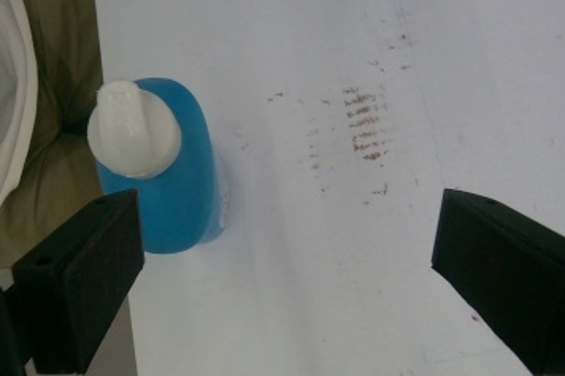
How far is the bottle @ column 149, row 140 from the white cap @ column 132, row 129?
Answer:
Somewhere around 0.7 cm.
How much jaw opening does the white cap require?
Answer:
Somewhere near 3.4 cm.
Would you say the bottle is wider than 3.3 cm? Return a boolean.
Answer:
true
